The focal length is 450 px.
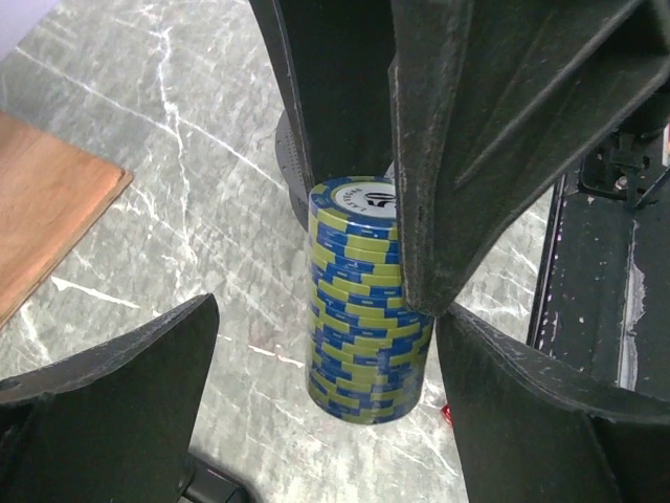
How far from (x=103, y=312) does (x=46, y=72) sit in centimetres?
36.9

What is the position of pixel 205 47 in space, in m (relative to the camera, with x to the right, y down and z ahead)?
(-0.165, -0.260, 0.578)

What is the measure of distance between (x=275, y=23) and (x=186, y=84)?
48.7 cm

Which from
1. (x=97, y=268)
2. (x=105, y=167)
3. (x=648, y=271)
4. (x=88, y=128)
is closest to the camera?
(x=648, y=271)

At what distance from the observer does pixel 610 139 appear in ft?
1.418

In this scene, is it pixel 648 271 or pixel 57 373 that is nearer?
pixel 57 373

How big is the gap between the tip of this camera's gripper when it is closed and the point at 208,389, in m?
0.261

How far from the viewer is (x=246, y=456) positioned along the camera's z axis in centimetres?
34.4

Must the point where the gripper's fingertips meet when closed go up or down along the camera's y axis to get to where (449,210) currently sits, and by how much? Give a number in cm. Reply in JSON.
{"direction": "up", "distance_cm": 2.8}

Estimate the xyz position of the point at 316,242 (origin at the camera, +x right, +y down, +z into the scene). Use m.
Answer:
(-0.005, -0.002, 0.121)

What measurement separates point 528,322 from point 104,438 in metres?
0.356

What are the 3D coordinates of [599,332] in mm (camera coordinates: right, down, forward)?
(215, 66, 361)

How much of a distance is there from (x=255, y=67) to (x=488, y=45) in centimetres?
51.8

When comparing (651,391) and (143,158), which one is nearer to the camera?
(651,391)

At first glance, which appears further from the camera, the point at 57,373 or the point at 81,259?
the point at 81,259

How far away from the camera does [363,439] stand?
13.46 inches

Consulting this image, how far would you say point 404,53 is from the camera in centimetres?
7.9

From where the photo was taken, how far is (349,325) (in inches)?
4.79

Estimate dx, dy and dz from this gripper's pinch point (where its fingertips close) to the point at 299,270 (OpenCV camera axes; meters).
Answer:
(-0.029, -0.001, 0.265)

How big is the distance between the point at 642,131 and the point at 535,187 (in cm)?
41.7

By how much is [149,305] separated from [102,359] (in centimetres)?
34.6

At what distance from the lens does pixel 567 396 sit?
0.070 meters

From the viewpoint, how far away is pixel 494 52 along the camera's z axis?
3.37 inches

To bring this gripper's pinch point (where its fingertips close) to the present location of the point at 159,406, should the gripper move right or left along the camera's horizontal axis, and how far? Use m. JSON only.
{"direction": "left", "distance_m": 0.037}

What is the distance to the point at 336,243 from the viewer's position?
0.375 ft

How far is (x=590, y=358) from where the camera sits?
1.155 feet

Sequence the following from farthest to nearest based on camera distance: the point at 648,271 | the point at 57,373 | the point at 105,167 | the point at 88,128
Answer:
the point at 88,128 > the point at 105,167 > the point at 648,271 > the point at 57,373
